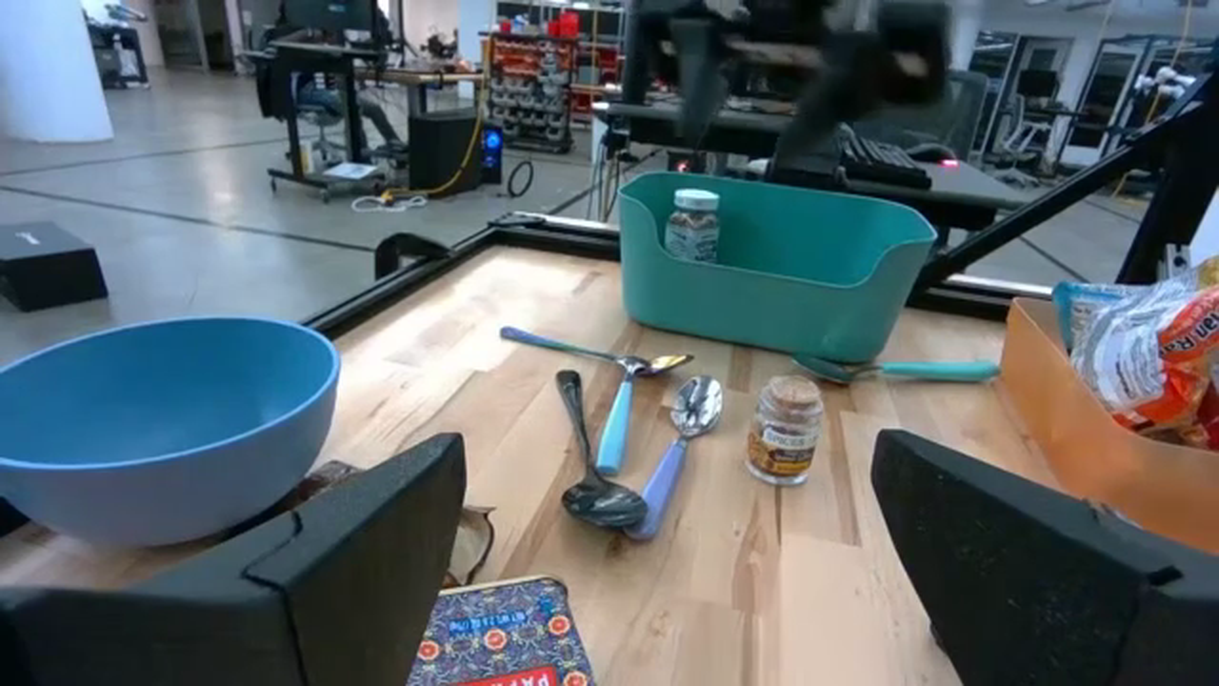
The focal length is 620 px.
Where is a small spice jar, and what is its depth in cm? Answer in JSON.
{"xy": [696, 225], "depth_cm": 57.8}
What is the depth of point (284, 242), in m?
3.474
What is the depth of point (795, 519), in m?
0.346
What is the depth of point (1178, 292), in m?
0.395
